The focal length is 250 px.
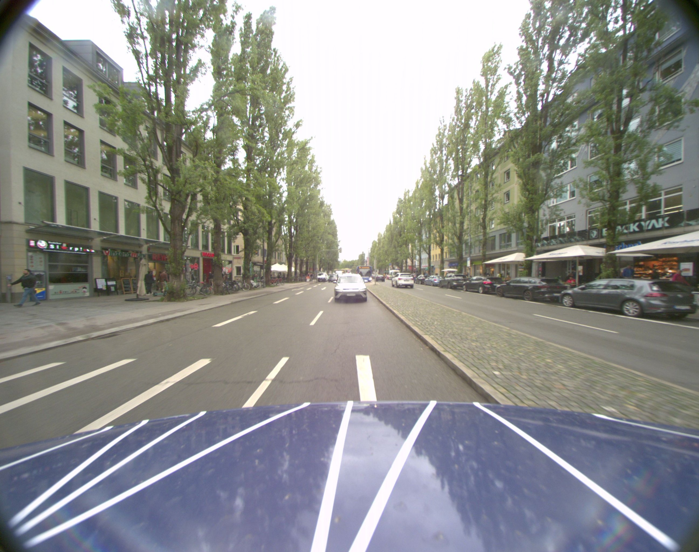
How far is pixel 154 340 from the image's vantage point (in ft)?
21.7

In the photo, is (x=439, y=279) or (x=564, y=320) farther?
(x=439, y=279)

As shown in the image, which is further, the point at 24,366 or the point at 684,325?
the point at 684,325

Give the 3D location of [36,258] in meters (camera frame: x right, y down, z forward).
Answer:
(-17.42, -1.14, 13.62)

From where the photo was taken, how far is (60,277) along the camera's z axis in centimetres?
1675

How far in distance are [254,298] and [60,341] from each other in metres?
11.3

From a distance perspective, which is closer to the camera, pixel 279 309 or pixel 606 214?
pixel 279 309

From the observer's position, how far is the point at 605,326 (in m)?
7.66

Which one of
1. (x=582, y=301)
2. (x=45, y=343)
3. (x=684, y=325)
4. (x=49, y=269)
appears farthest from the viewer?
(x=49, y=269)

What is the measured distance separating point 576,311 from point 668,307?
257cm

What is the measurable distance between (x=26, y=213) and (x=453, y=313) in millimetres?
22119

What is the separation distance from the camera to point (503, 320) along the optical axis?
8.47 m

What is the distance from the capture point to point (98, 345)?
21.2ft

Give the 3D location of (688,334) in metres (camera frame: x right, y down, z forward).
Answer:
(9.43, 1.54, 6.87)

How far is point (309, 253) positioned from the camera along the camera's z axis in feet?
170

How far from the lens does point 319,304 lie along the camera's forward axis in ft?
44.4

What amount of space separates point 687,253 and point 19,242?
36717mm

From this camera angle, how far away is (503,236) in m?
35.1

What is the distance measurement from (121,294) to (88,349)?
54.2 feet

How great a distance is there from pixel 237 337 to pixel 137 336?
324 cm

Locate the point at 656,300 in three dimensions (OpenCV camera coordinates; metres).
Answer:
(10.54, 0.75, 8.47)

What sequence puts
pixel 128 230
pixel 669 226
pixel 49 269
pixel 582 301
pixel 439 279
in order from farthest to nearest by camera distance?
pixel 439 279 > pixel 128 230 > pixel 669 226 > pixel 49 269 > pixel 582 301

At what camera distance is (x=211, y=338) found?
6680 mm
